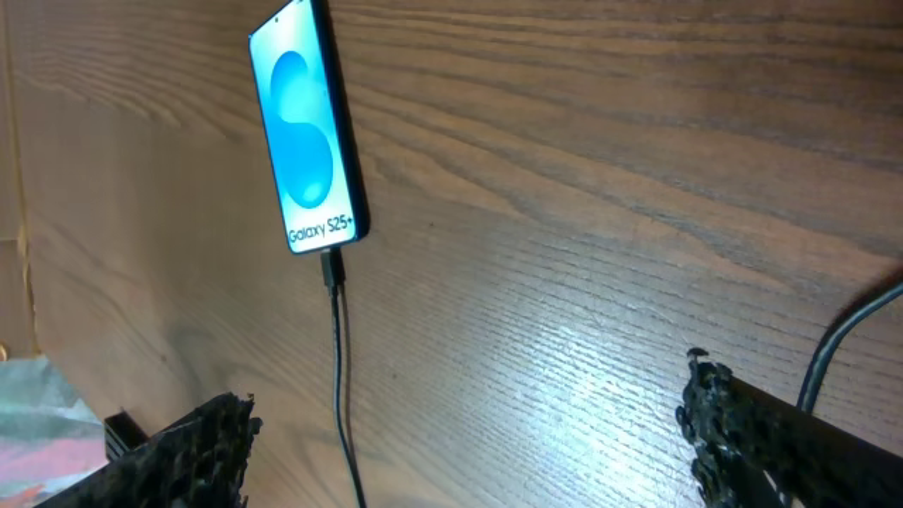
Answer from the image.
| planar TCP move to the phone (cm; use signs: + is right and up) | [-8.5, 0.3] |
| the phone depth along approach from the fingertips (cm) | 21.4 |
